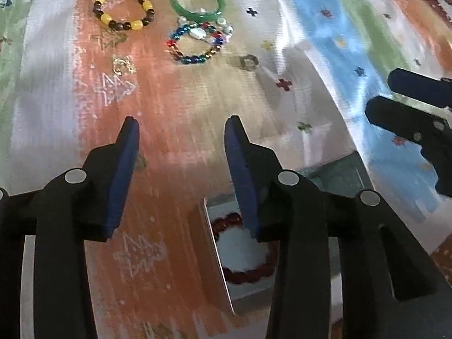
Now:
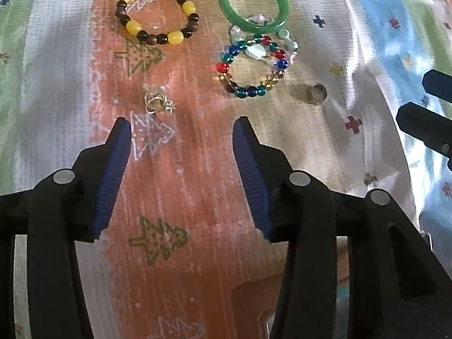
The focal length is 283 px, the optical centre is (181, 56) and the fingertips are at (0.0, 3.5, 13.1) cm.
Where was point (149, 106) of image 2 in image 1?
[116, 69]
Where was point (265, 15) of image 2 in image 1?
[206, 9]
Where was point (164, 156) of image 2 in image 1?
[127, 103]
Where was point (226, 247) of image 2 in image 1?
[178, 172]
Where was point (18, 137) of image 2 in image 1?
[17, 93]
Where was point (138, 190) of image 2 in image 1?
[107, 127]
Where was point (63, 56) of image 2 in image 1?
[54, 38]
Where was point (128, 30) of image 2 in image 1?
[102, 21]
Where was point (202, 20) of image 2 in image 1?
[157, 14]
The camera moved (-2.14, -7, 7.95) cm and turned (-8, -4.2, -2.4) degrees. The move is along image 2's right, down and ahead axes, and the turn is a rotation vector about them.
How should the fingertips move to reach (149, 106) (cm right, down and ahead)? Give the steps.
Match in image 1: (116, 69)
Lens distortion: small
Without the rotation = (116, 69) rotated by (8, 4.2, 2.4) degrees = (138, 27)
Parallax in y = 27 - 106 = -79 px
Pixels from centre = 27 - 56 = -29 px
Depth = (focal length · move down - pixels from centre · move ahead) / parallax = (283 · (-7) - (-29) · 7.95) / (-79) = (-1981 - (-230.55)) / (-79) = -1750.45 / (-79) = 22.2 cm
Right of the camera = (x - centre x) · depth / focal length = (149 - 181) · 22.2 / 283 = -2.5 cm
Down from the camera = (y - centre y) · depth / focal length = (106 - 56) · 22.2 / 283 = 3.9 cm
Offset = (right, down, depth) - fingertips = (-2.5, 3.9, 22.2) - (0.0, 3.5, 13.1) = (-2.5, 0.4, 9.1) cm
Between the fingers? no
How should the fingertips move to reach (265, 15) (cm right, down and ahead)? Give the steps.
Match in image 1: (206, 9)
Lens distortion: small
Without the rotation = (206, 9) rotated by (8, 4.2, 2.4) degrees = (231, -32)
Parallax in y = -32 - 15 = -47 px
Pixels from centre = -32 - 56 = -88 px
Depth = (focal length · move down - pixels from centre · move ahead) / parallax = (283 · (-7) - (-88) · 7.95) / (-47) = (-1981 - (-699.6)) / (-47) = -1281.4 / (-47) = 27.3 cm
Right of the camera ≈ 8.4 cm
Down from the camera ≈ -4.1 cm
Offset = (right, down, depth) - fingertips = (8.4, -4.1, 27.3) - (0.0, 3.5, 13.1) = (8.4, -7.6, 14.2) cm
Between the fingers? no
